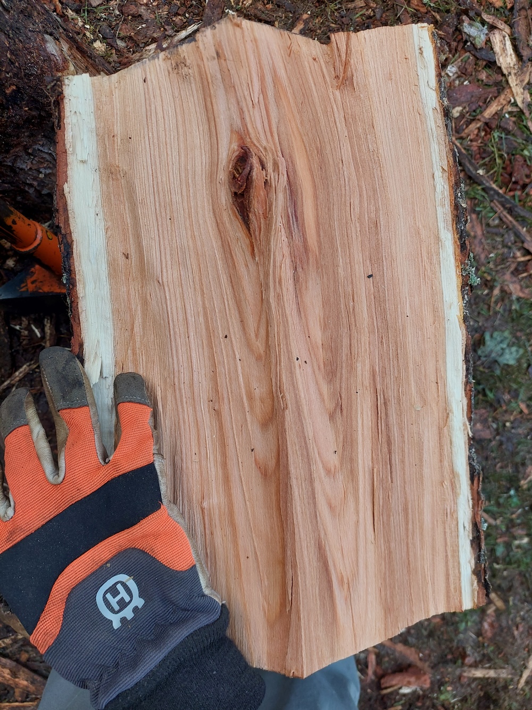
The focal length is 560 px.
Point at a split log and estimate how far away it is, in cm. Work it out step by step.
Location: (287, 320)
Edges: (222, 22), (361, 648)
Span in pixels = √((361 - 222)² + (648 - 22)²) = 641 px
Real span ≈ 40.8 cm
Depth = focal length · real span / span in pixels = 560 · 40.8 / 641 = 35.6 cm
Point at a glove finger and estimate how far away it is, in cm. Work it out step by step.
Location: (70, 407)
Edges: (55, 347), (84, 456)
Span in pixels = √((84 - 55)² + (456 - 347)²) = 113 px
Real span ≈ 7.2 cm
Depth = focal length · real span / span in pixels = 560 · 7.2 / 113 = 35.7 cm
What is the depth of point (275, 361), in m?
0.350
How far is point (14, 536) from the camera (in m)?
0.347
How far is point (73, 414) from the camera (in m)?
0.355
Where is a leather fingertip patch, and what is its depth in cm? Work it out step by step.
Location: (64, 377)
Edges: (50, 348), (76, 407)
Span in pixels = √((76 - 50)² + (407 - 348)²) = 64 px
Real span ≈ 4.1 cm
Depth = focal length · real span / span in pixels = 560 · 4.1 / 64 = 35.9 cm
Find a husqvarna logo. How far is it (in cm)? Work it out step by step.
Location: (118, 598)
Edges: (113, 628), (125, 574)
Span in pixels = √((125 - 113)² + (628 - 574)²) = 55 px
Real span ≈ 3.4 cm
Depth = focal length · real span / span in pixels = 560 · 3.4 / 55 = 34.6 cm
